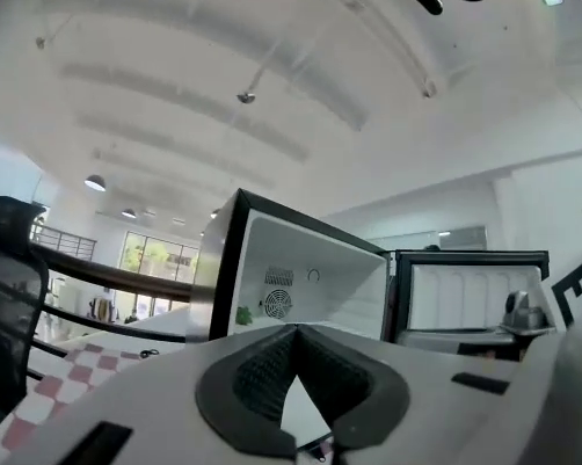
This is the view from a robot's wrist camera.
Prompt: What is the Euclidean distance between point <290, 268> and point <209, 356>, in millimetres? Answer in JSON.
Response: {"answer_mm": 424}

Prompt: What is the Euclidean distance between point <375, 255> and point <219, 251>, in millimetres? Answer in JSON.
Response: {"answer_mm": 342}

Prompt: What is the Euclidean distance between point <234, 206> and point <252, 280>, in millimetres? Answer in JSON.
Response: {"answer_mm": 254}

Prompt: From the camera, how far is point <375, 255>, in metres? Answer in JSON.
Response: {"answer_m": 0.388}

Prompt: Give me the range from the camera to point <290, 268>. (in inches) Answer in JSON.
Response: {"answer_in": 19.0}

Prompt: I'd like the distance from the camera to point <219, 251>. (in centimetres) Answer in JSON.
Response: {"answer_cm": 20.9}

